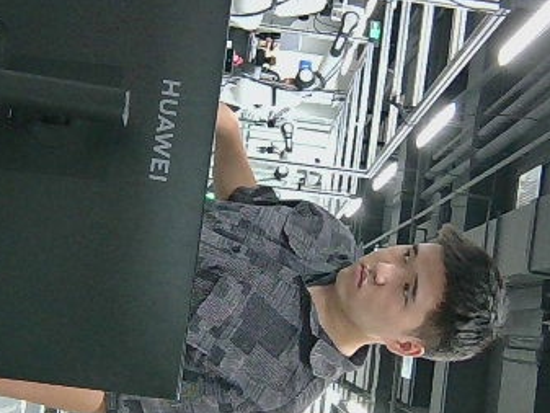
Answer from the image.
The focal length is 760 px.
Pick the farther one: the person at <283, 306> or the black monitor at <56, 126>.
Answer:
person
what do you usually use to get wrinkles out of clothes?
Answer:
An iron
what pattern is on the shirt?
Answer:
Patchwork of dark and grey blocks
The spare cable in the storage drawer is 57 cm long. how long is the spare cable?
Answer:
57 cm
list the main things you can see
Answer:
Monitor, person, metal frames, ceiling lights
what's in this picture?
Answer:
A sideways view of a dark-haired person in a patterned shirt behind a black Huawei monitor, in a bright workspace with metal frames and ceiling lights.
